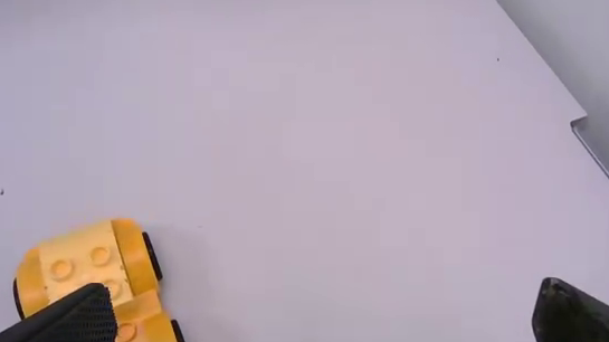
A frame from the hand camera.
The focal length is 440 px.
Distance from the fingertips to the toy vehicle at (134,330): fourteen centimetres.
